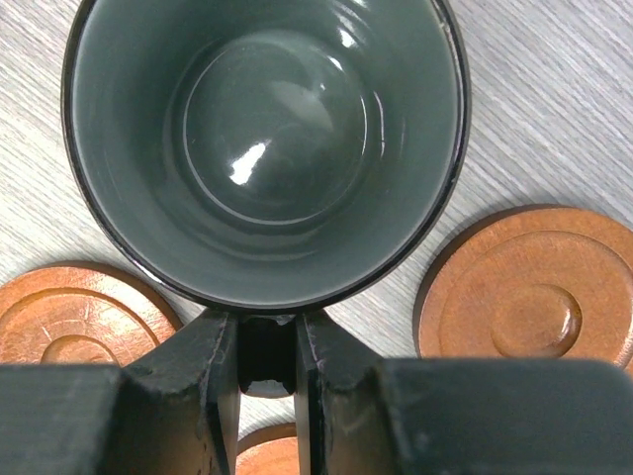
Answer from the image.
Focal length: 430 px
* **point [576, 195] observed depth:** 20 cm
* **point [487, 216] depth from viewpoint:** 20 cm
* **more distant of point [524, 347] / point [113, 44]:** point [524, 347]
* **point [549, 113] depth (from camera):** 19 cm
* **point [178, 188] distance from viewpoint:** 12 cm
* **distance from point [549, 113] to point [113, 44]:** 17 cm
